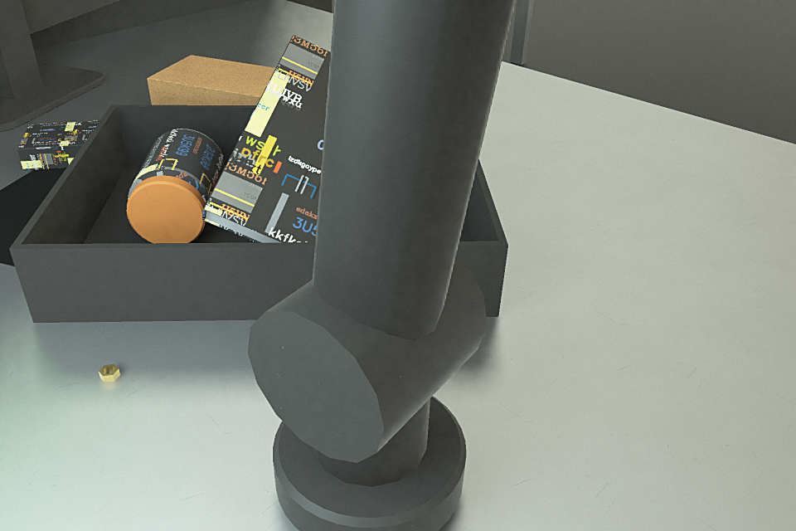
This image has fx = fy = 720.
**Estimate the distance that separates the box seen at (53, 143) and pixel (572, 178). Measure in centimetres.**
approximately 61.1 cm

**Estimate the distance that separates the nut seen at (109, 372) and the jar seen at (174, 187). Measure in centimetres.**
approximately 18.7 cm

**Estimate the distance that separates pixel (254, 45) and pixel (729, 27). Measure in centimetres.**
approximately 319.8 cm

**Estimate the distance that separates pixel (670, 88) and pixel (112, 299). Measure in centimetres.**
approximately 276.6 cm

